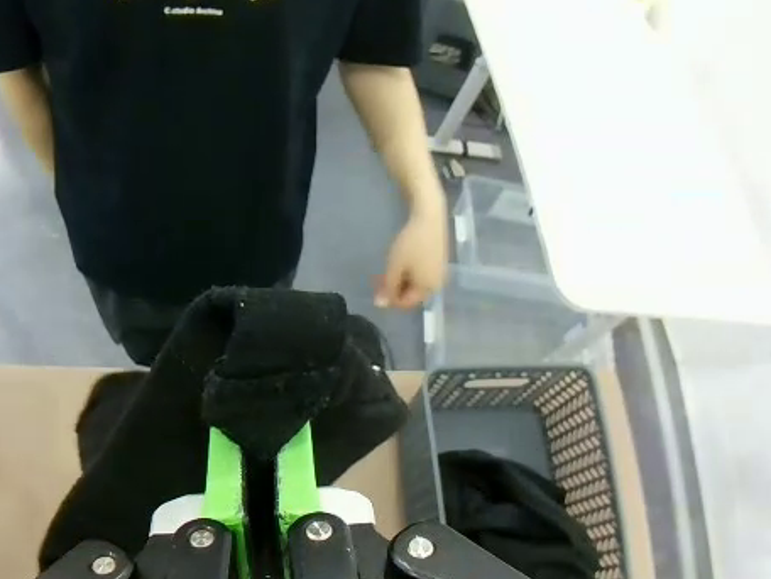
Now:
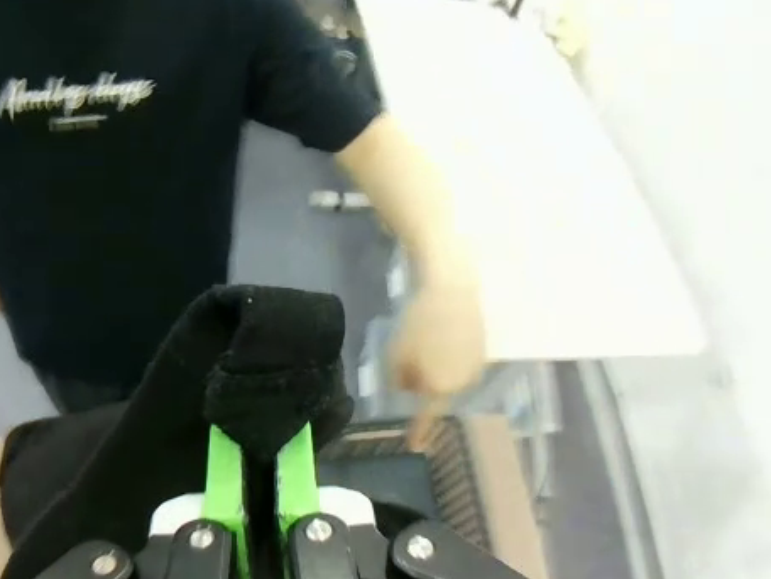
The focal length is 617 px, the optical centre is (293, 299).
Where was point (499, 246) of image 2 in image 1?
[602, 191]
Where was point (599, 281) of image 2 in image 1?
[696, 238]
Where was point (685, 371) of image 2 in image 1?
[749, 344]
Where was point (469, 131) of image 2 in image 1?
[566, 71]
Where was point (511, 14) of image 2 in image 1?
out of view
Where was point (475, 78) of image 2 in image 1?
[568, 20]
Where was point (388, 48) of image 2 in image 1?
out of view
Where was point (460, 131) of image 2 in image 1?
[558, 70]
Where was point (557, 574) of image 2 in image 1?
hidden
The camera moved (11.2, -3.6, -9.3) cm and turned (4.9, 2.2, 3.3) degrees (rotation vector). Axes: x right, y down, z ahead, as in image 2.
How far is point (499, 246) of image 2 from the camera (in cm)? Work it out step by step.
Same point in image 1: (602, 191)
Lens distortion: too large to triangulate
Depth ≈ 112.7 cm
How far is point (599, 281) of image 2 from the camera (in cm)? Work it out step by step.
Same point in image 1: (696, 238)
Lens distortion: too large to triangulate
Depth ≈ 112.2 cm
